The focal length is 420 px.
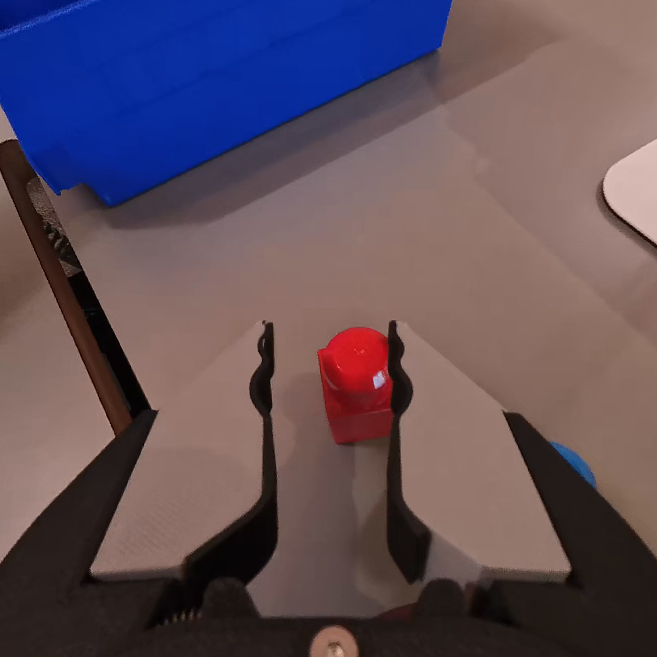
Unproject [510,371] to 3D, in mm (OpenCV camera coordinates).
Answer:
(89, 22, 201)

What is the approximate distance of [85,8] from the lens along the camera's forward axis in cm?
18.9

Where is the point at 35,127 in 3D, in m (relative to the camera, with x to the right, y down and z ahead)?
(-0.141, -0.094, 0.212)

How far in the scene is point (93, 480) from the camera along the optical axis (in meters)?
0.074

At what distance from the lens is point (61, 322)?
9.42 inches

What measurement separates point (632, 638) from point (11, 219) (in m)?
0.355

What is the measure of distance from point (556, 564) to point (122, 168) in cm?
28.1

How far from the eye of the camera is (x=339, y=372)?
14.6cm

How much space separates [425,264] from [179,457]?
0.188 metres

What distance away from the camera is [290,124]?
0.304m

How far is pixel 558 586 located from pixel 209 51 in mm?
270

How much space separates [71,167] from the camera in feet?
0.780

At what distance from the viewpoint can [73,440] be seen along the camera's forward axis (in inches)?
7.98

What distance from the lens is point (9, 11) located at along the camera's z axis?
12.93 inches

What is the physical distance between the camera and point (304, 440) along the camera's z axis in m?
0.193

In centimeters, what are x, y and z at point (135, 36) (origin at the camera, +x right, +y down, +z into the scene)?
(-8.9, -13.3, 20.8)
